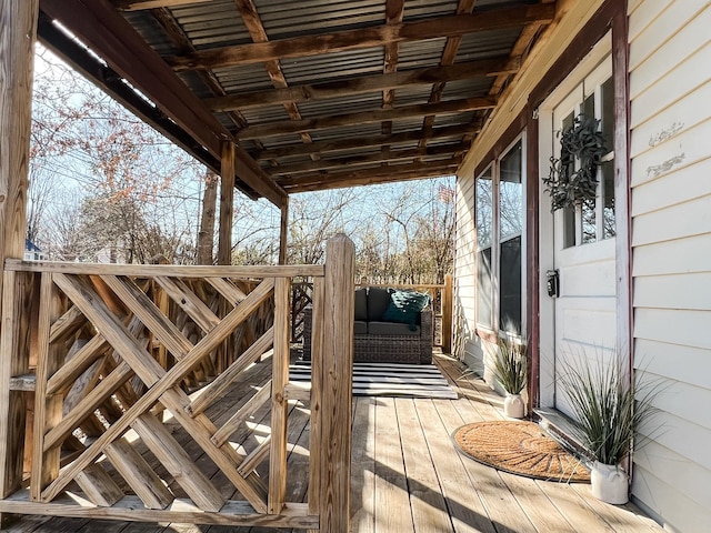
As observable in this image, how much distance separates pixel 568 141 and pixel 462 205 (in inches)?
142

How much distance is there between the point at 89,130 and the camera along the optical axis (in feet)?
30.0

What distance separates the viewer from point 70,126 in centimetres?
891

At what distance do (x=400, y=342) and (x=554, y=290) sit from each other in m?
2.64

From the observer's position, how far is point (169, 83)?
2.99m

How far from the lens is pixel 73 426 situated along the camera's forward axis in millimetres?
1500

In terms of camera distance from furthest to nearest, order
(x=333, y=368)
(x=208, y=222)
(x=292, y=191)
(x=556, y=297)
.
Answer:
(x=208, y=222)
(x=292, y=191)
(x=556, y=297)
(x=333, y=368)

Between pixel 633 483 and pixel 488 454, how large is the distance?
26.1 inches

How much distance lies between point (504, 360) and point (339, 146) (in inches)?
120

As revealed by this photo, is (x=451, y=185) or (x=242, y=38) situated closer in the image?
(x=242, y=38)

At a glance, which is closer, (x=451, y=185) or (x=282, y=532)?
(x=282, y=532)

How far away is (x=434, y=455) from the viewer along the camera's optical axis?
7.53 ft

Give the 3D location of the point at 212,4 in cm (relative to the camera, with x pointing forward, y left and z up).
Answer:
(251, 82, 151)

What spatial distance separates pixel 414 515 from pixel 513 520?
1.21 ft

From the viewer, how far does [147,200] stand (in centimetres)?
965

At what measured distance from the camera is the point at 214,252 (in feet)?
34.0

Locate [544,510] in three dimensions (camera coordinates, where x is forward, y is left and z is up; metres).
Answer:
(1.73, -0.75, -0.97)

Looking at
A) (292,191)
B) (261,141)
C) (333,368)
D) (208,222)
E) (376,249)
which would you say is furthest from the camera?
(376,249)

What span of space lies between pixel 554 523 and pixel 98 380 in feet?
6.94

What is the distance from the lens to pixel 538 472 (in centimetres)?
208

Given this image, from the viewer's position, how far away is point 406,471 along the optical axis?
2088 mm

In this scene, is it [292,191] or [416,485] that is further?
[292,191]

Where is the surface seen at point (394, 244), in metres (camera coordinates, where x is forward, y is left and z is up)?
(10.41, -0.94, 0.52)
